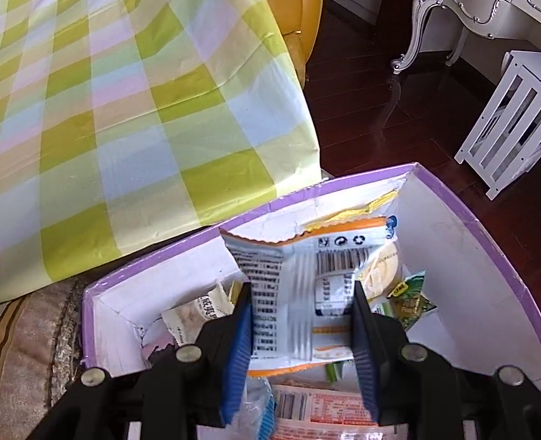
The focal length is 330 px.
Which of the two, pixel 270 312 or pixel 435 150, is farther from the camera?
pixel 435 150

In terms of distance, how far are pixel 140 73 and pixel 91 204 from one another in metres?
0.152

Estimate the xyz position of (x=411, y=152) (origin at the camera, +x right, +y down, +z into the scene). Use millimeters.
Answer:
(515, -249, 1101)

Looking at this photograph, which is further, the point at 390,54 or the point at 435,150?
the point at 390,54

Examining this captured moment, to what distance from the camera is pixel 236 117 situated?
9.88 inches

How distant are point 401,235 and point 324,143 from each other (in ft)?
2.718

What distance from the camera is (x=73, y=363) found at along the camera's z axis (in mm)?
166

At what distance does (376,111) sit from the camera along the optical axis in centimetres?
120.9

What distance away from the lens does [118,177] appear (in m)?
0.217

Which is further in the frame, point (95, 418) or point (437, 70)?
point (437, 70)

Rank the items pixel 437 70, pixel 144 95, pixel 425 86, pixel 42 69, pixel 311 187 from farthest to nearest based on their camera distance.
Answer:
pixel 437 70, pixel 425 86, pixel 42 69, pixel 144 95, pixel 311 187

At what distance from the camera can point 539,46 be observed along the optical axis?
2.904 feet

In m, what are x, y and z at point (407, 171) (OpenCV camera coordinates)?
(0.123, -0.044, 0.274)

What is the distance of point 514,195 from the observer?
1.024 metres

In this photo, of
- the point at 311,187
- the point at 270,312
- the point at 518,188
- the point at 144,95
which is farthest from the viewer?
the point at 518,188

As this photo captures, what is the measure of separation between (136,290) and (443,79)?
5.634ft

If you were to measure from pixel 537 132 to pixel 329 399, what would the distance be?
98.8 cm

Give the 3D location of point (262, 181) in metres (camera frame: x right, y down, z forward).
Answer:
(-0.005, -0.026, 0.222)

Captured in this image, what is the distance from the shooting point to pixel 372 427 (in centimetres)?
21.3

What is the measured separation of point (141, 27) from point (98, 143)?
179 mm

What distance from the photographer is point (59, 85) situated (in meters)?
0.277

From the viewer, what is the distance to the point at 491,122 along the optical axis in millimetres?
873

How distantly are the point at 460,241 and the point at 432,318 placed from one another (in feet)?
0.326
